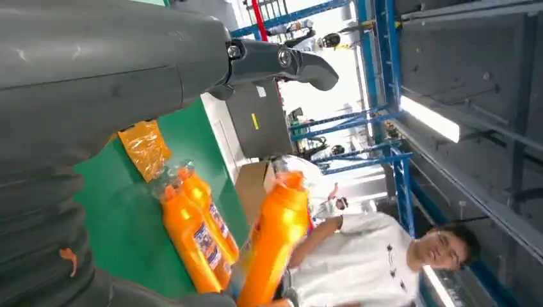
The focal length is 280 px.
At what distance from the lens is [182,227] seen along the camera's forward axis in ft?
1.657

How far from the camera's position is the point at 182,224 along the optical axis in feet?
1.656

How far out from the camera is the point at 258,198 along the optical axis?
39.20 inches

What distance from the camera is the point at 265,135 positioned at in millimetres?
1156

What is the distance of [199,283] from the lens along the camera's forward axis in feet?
1.752
